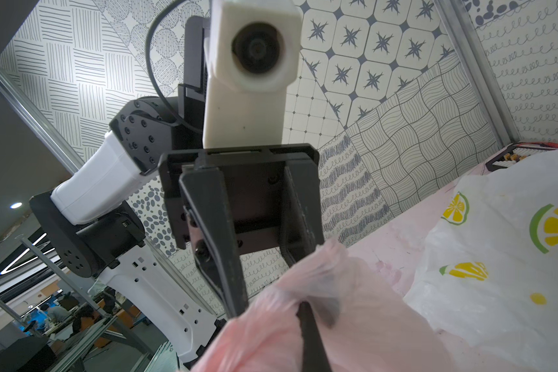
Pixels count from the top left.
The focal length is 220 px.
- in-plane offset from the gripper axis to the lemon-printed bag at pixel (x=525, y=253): right: 326 mm, down: 124 mm
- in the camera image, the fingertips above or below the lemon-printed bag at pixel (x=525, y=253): below
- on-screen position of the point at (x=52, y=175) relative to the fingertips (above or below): above
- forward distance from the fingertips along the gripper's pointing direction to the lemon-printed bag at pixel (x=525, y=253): 179 mm
